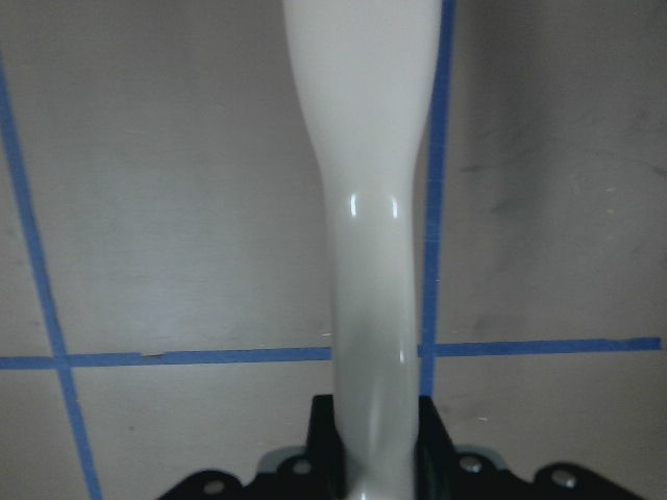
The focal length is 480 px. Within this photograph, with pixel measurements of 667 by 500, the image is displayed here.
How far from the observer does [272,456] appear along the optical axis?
0.118 metres

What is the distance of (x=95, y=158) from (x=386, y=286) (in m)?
0.226

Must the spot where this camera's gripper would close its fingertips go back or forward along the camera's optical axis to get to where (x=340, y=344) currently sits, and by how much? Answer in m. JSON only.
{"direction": "back", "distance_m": 0.034}

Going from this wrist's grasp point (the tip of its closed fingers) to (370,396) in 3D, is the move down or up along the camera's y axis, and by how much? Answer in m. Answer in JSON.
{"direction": "up", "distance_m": 0.021}

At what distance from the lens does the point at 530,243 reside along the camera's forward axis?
0.961ft

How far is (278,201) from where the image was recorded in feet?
0.935

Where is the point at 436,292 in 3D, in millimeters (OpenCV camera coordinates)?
(64, 25, 305)

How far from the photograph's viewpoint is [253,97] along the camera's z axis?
265 mm

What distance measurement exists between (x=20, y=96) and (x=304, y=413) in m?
0.261

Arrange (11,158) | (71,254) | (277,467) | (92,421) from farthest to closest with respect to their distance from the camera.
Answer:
1. (92,421)
2. (71,254)
3. (11,158)
4. (277,467)

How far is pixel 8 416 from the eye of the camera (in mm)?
341

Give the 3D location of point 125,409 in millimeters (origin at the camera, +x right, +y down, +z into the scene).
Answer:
(-147, 111, 338)

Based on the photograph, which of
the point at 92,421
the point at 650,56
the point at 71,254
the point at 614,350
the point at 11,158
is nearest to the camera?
the point at 650,56

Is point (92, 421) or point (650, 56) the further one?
point (92, 421)

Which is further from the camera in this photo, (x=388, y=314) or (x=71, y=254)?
(x=71, y=254)

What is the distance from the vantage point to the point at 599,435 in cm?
34.3

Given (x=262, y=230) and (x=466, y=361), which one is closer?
(x=262, y=230)

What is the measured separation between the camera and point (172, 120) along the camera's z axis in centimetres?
27.0

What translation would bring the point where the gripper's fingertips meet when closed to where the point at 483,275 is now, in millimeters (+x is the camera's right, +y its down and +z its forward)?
(80, -43, 140)

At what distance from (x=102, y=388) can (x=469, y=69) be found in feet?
1.015

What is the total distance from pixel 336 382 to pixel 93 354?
0.832 ft

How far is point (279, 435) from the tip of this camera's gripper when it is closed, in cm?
20.5

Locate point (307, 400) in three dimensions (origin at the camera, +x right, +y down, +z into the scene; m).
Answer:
(-0.019, 0.103, 0.334)

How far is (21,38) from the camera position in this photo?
0.255 meters

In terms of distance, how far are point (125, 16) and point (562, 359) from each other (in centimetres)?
33.3

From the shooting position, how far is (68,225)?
291 millimetres

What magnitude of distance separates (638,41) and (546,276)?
0.138 m
